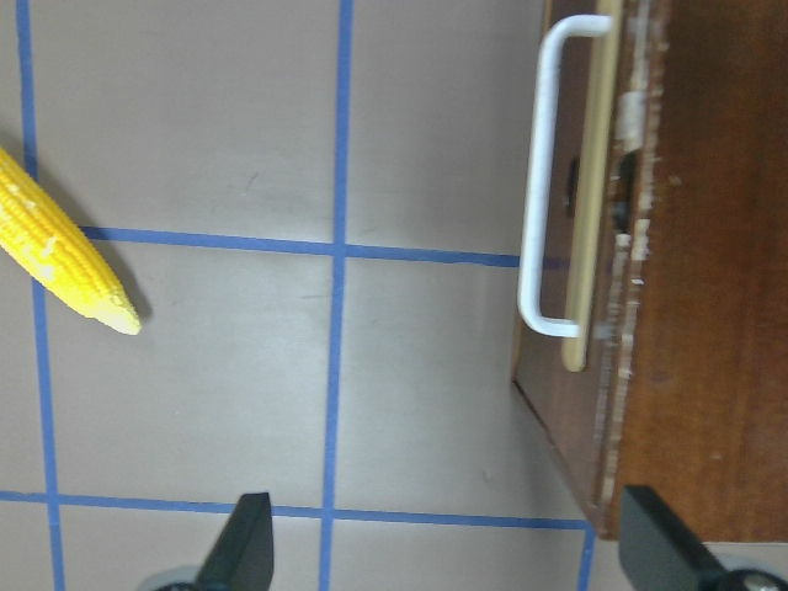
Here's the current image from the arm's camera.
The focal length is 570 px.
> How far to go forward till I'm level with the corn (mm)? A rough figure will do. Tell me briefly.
The corn is 262 mm ahead.
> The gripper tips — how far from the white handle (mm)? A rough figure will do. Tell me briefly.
roughly 243 mm
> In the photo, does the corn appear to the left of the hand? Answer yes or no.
yes
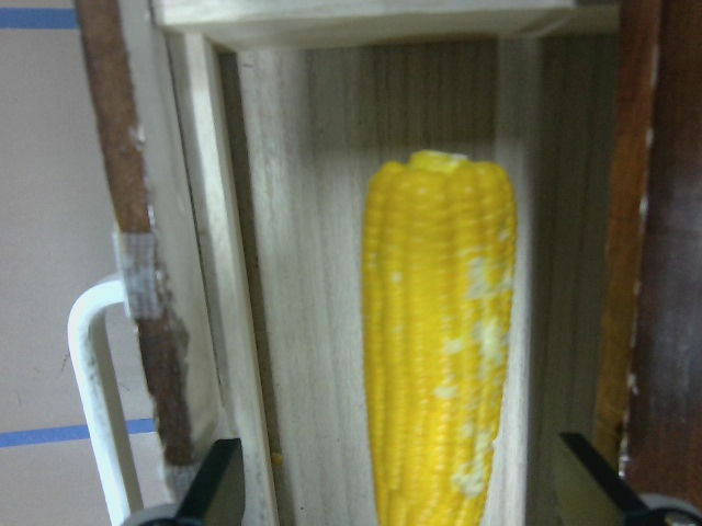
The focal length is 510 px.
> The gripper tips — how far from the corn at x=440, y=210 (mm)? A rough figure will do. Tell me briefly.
roughly 75 mm
